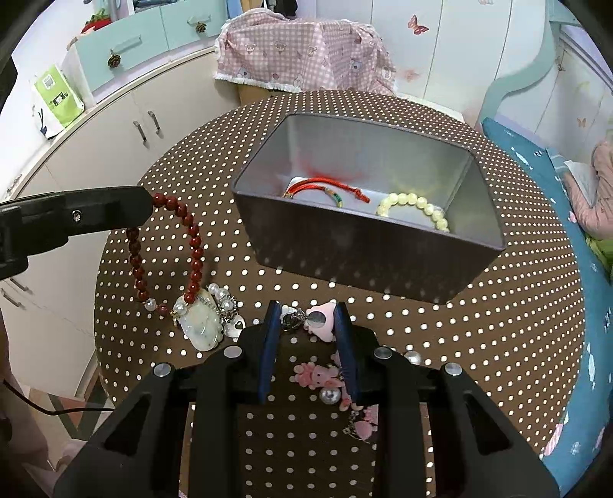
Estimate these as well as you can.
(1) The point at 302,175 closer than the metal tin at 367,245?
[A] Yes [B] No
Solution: B
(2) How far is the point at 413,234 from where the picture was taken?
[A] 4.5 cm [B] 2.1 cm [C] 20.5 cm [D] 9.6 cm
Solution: D
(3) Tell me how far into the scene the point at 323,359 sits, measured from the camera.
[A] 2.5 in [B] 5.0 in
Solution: B
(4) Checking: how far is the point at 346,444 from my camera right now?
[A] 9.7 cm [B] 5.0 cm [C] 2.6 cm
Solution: A
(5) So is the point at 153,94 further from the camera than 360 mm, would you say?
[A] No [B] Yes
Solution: B
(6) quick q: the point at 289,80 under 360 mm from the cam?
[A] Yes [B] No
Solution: B
